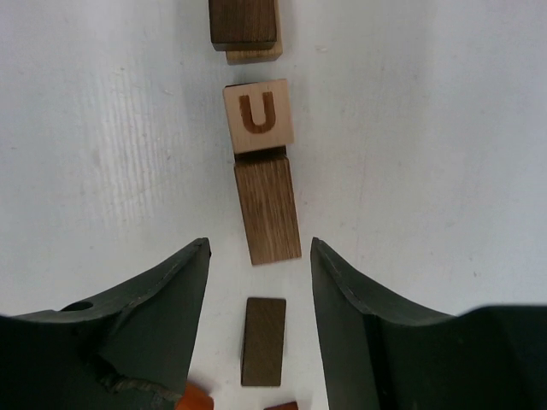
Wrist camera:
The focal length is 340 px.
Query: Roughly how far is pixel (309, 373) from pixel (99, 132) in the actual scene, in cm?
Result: Around 24.3 cm.
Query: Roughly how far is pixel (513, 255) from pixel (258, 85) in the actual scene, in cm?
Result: Around 24.8 cm.
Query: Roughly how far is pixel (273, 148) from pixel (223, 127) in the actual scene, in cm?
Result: Around 4.5 cm.
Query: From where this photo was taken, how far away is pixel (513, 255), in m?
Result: Around 0.266 m.
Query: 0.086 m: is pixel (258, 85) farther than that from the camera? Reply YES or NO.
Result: YES.
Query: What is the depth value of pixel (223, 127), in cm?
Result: Around 21.2 cm.
